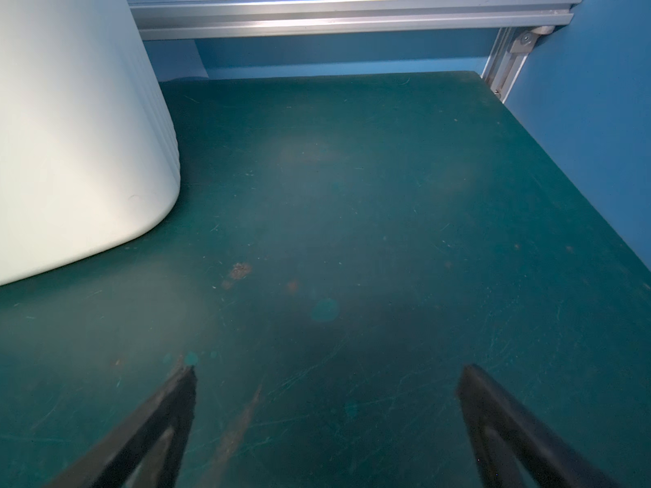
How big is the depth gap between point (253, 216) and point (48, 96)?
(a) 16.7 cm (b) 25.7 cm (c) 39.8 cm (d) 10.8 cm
d
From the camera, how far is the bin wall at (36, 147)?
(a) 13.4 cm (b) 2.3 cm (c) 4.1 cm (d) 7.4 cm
a
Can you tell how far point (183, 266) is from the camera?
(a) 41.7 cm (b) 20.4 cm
b
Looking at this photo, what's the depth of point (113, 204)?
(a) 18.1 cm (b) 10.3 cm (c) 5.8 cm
a
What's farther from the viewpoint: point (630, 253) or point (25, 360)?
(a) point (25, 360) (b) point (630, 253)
b
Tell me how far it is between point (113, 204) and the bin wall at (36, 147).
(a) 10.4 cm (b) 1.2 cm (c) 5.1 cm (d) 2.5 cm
c
